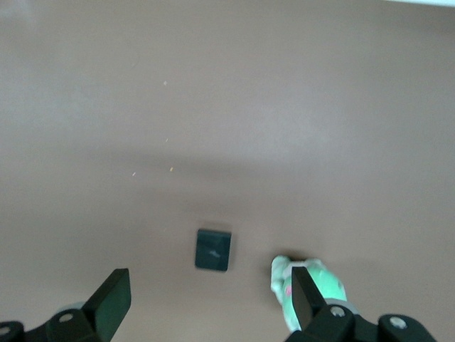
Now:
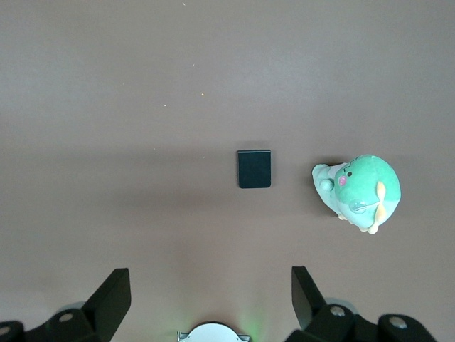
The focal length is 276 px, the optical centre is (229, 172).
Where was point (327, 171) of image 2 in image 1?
[283, 269]
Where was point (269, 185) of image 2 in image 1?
[225, 269]
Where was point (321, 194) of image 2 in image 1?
[274, 291]
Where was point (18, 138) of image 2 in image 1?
out of view
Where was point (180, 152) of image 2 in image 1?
[142, 220]
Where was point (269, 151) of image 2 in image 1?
[229, 235]
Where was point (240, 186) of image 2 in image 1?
[196, 265]
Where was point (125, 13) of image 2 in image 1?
[111, 83]
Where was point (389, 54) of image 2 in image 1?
[360, 158]
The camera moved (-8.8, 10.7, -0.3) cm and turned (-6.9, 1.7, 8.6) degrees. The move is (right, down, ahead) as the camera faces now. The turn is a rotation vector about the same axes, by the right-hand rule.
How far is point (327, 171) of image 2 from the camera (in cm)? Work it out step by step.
Match in image 1: (283, 269)
Lens distortion: small
Without the rotation = (283, 269) rotated by (6.9, -1.7, -8.6) degrees = (284, 225)
Shift in y = 225 - 171 = 54 px
Pixels from centre = 225 - 172 = 53 px
Depth = (focal length · move down - pixels from centre · move ahead) / shift = (276 · 10.7 - 53 · (-0.3)) / 54 = (2953.2 - (-15.9)) / 54 = 2969.1 / 54 = 55.0 cm
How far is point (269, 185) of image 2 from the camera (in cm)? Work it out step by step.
Match in image 1: (225, 269)
Lens distortion: small
Without the rotation = (225, 269) rotated by (6.9, -1.7, -8.6) degrees = (229, 233)
Shift in y = 233 - 185 = 48 px
Pixels from centre = 233 - 172 = 61 px
Depth = (focal length · move down - pixels from centre · move ahead) / shift = (276 · 10.7 - 61 · (-0.3)) / 48 = (2953.2 - (-18.3)) / 48 = 2971.5 / 48 = 61.9 cm
